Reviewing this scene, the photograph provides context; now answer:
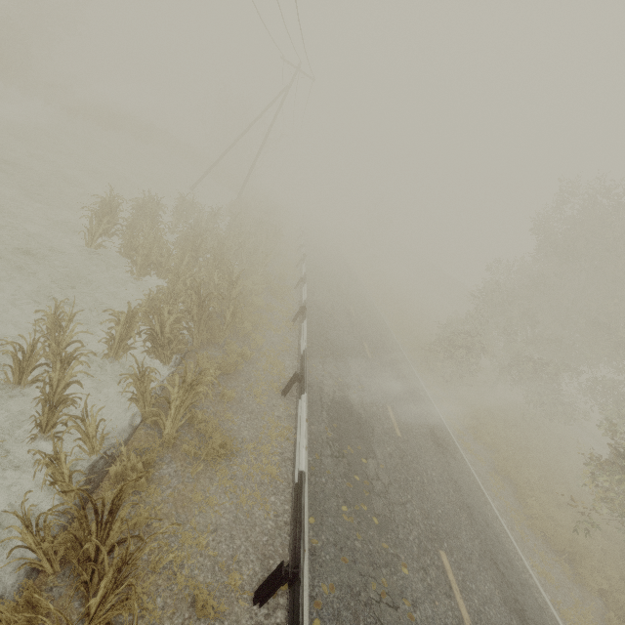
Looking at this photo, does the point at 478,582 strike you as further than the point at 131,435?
Yes

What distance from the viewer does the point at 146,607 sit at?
13.4ft

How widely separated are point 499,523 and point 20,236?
57.1 feet

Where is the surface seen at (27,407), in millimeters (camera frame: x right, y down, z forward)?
(-5341, 1786, 5863)

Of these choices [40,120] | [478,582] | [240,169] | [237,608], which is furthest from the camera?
[240,169]

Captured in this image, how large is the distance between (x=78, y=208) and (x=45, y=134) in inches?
403

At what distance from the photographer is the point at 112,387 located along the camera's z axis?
7176 mm

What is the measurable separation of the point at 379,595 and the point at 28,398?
24.6 ft

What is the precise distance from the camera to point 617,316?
56.6ft

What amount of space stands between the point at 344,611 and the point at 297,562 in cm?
143

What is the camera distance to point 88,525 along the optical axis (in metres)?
3.45

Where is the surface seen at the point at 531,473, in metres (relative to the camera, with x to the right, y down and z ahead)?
(10.07, 7.38, 14.35)

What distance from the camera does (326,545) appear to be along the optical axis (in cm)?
594

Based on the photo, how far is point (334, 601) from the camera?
5.19 m

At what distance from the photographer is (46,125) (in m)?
20.3

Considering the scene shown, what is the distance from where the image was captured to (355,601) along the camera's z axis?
5.35 m

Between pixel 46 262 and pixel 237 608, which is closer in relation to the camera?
pixel 237 608

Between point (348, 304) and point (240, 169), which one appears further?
point (240, 169)

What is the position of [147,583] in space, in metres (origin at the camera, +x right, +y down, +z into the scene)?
(-2.11, 3.47, 4.00)

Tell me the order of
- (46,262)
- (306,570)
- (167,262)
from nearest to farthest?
(306,570) → (46,262) → (167,262)

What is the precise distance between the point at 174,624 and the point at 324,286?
19.1 meters
